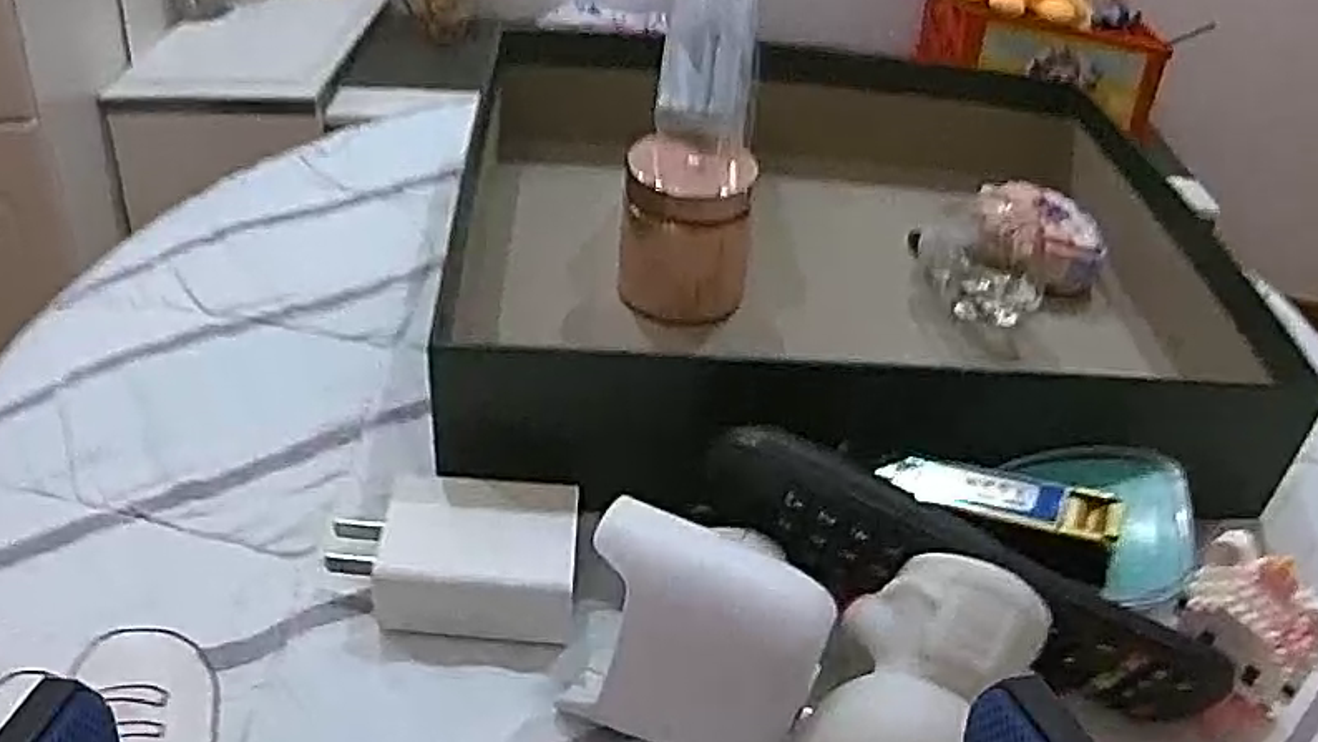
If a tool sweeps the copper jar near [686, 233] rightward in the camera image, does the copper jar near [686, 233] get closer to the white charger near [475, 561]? no
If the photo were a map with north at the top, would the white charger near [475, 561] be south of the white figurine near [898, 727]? no
